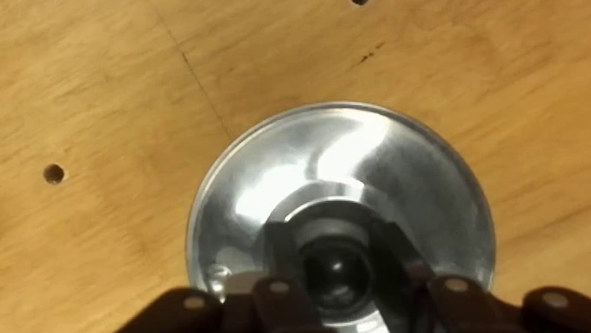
What depth does the camera see the spot at (483,332) at?
Answer:
Roughly 4.1 inches from the viewpoint.
From this vantage point, how far off is the spot at (20,238)?
Answer:
That's 10.3 inches.
From where the camera sits, does the spot at (586,52) lie nearer than the spot at (322,118)?
Answer:
no
What's the camera depth reading for the spot at (157,274)?
Answer:
It's roughly 10.5 inches from the lens.
Quick one: depth of the spot at (67,118)?
Answer:
Estimated at 10.0 inches.
The spot at (67,118) from the spot at (157,274), distance?
Answer:
I'd say 3.3 inches.
the camera and the spot at (67,331) less than 26 inches apart?
Answer:
yes
